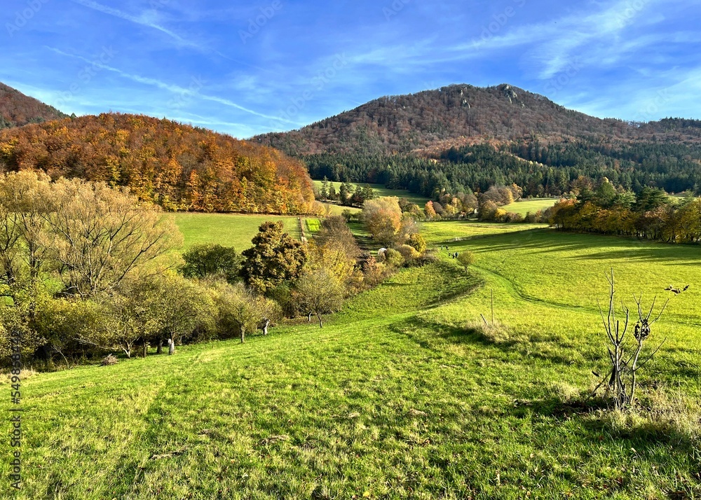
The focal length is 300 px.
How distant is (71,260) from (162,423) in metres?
28.8

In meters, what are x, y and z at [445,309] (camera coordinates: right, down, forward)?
(7.79, 4.92, 24.86)

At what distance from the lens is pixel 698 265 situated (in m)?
41.4

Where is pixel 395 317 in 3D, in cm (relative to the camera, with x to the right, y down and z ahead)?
(403, 612, 2741)

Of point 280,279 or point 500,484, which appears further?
point 280,279

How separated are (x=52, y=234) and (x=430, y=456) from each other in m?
38.4

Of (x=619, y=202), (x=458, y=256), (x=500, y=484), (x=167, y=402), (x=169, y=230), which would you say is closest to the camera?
(x=500, y=484)

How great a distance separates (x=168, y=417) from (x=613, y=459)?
1301cm

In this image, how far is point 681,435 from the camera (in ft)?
22.0

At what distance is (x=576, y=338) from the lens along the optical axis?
47.7 feet

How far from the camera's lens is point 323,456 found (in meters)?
7.95

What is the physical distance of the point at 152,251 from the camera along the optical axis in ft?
123

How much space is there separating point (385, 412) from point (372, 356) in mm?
6189

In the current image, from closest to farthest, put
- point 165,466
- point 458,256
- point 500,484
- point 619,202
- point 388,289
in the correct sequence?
point 500,484 → point 165,466 → point 388,289 → point 458,256 → point 619,202

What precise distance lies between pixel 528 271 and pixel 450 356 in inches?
1535

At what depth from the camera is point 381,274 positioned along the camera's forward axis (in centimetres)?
5522

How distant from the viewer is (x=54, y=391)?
14.0 meters

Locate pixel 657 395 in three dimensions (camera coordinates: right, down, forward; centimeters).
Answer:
(907, 429, 894)

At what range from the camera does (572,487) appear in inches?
240

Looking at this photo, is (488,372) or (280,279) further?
(280,279)

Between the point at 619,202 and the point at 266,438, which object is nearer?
the point at 266,438

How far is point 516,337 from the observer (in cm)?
1570

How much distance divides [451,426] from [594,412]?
392 centimetres
